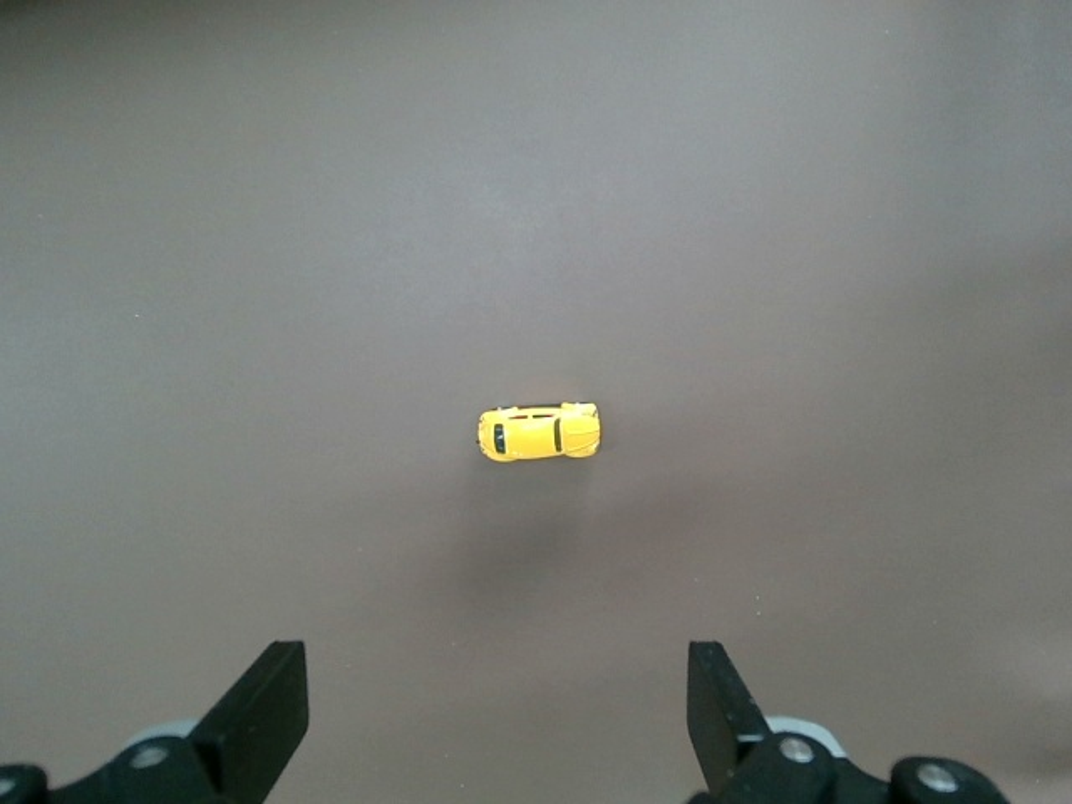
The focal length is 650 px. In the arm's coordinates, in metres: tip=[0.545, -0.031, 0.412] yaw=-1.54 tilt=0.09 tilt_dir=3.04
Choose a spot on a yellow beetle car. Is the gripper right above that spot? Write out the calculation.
Yellow beetle car: pixel (523, 431)
Spot straight below the gripper: (535, 396)
Error right in the picture ≈ -0.010 m
Error up in the picture ≈ -0.024 m
Picture right, in the arm's axes = (cos(yaw), sin(yaw)) = (cos(-1.54), sin(-1.54)) = (0.031, -1.000)
Picture up, in the arm's axes = (-sin(yaw), cos(yaw)) = (1.000, 0.031)
Move = error right * picture right + error up * picture up = -0.010 * (0.031, -1.000) + (-0.024) * (1.000, 0.031) = (-0.024, 0.009) m
Goal = tip + move = (0.545, -0.031) + (-0.024, 0.009) = (0.521, -0.022) m
Distance to move = sqrt((-0.024)^2 + 0.009^2) = 0.026 m
Lined up (within 0.02 m)? 0.026 >= 0.02, so no
